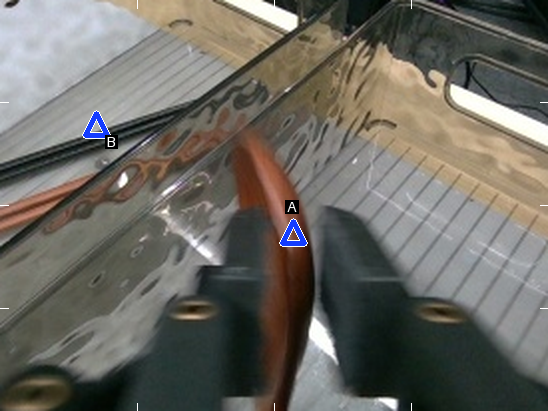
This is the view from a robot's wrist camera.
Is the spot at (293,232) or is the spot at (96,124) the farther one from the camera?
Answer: spot at (96,124)
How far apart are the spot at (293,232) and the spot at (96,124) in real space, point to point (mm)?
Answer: 216
